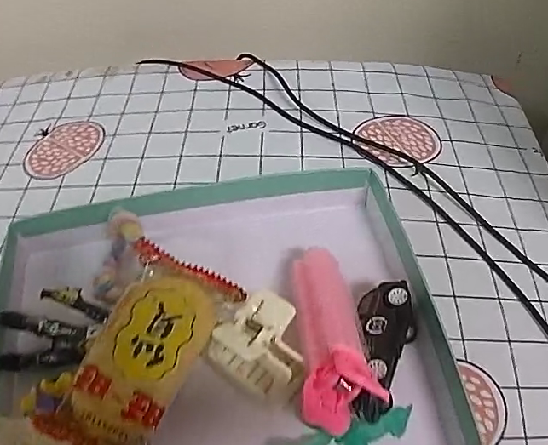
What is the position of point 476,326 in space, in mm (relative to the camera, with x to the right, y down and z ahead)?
(117, 56, 282)

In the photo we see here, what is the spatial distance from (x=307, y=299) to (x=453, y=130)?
22.6cm

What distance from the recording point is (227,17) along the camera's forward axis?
488mm

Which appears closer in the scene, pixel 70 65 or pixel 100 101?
pixel 100 101

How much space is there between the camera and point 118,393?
196 millimetres

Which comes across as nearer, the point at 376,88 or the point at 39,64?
the point at 376,88

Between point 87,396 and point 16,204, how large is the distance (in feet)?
0.70

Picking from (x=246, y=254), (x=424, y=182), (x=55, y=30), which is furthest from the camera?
(x=55, y=30)

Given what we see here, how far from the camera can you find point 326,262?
274 mm

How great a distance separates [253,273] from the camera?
0.30 m

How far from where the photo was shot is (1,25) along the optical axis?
0.48m

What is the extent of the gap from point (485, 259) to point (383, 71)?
21.5 cm

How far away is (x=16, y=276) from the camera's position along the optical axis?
29.2 centimetres

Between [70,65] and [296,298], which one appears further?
[70,65]

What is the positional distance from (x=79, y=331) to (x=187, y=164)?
164 millimetres

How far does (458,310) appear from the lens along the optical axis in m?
0.29

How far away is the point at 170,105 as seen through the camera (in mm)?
425

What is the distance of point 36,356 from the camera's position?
0.25m

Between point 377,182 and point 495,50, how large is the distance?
28.4 cm

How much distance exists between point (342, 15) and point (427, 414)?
0.38 m

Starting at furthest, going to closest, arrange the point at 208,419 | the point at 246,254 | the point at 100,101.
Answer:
the point at 100,101, the point at 246,254, the point at 208,419

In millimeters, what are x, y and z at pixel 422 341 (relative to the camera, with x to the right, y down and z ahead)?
(78, 60, 263)

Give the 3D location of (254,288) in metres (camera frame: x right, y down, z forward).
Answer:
(-0.011, 0.038, 0.296)
